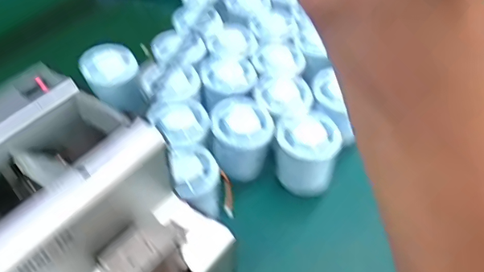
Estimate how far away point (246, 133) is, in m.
0.410
